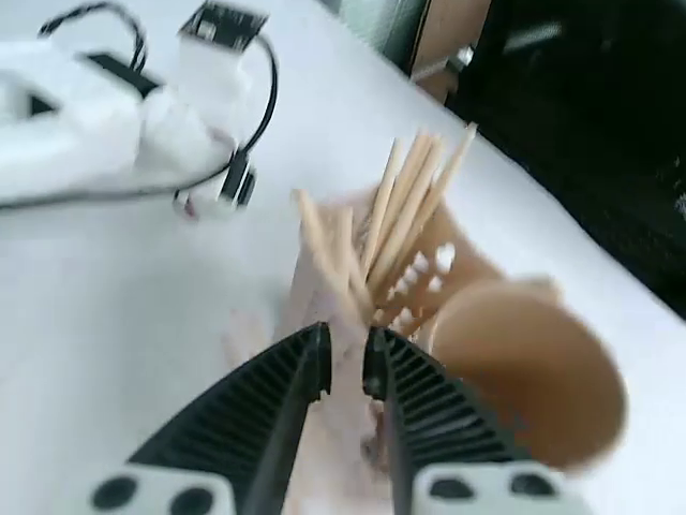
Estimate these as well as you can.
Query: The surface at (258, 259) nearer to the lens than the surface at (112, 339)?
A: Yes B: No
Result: B: No
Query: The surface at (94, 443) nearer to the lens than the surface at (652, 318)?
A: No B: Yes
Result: B: Yes
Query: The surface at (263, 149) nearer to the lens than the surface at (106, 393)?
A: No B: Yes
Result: A: No
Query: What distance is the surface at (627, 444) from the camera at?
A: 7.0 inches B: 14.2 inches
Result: B: 14.2 inches
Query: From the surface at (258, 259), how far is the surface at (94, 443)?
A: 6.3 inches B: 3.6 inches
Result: A: 6.3 inches
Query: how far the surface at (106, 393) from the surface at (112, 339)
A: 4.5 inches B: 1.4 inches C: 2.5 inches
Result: B: 1.4 inches
